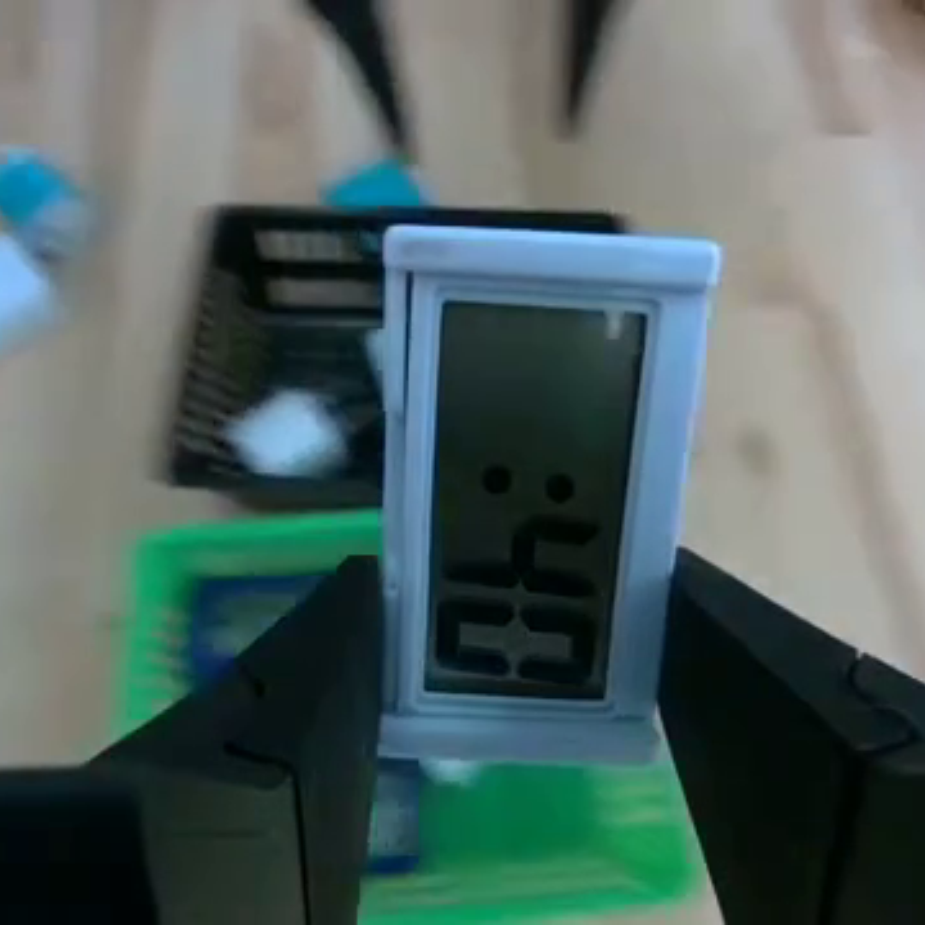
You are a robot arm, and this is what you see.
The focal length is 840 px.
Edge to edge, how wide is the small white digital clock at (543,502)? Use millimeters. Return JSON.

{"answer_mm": 32}

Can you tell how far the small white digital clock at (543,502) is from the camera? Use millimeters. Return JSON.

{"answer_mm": 92}

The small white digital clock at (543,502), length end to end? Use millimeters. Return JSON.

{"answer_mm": 59}

